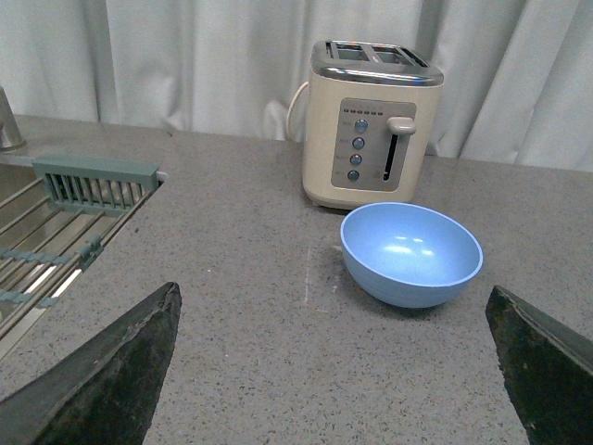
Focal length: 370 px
Operator: Which of the two, the spot at pixel column 355, row 270 or the spot at pixel column 494, row 191, is further from the camera?
Robot: The spot at pixel column 494, row 191
Operator: Distance from camera: which is greater, the spot at pixel column 403, row 91 or the spot at pixel column 117, row 65?
Robot: The spot at pixel column 117, row 65
Operator: How far is the spot at pixel column 242, row 395 to the spot at pixel column 117, row 65, in cm?
Robot: 63.3 cm
Operator: Range to the spot at pixel column 242, row 395, in cm?
Robot: 27.4 cm
